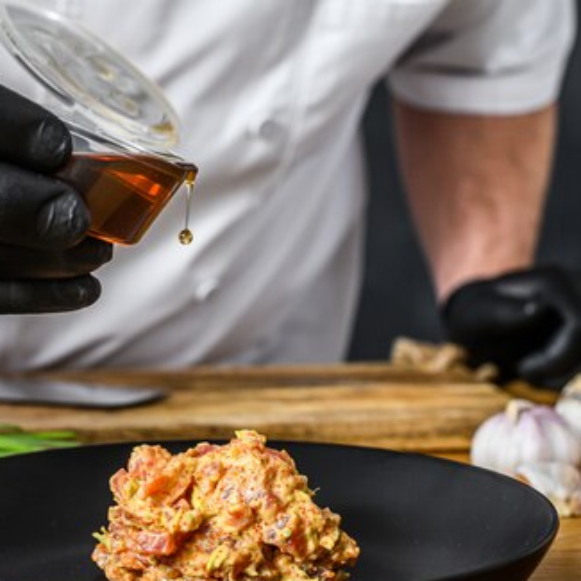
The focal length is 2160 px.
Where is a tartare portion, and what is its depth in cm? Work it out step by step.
Position in the image: (220, 526)
Opposite edges: (109, 515), (356, 544)
Size in pixels = sqrt((356 - 109)^2 + (544 - 515)^2) = 249 px
Physical size ≈ 8.9 cm
Depth = focal length * physical size / size in pixels = 2160 * 8.9 / 249 = 77.2 cm
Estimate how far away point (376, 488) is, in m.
0.862
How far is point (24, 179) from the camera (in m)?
0.767
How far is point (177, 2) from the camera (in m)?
1.216
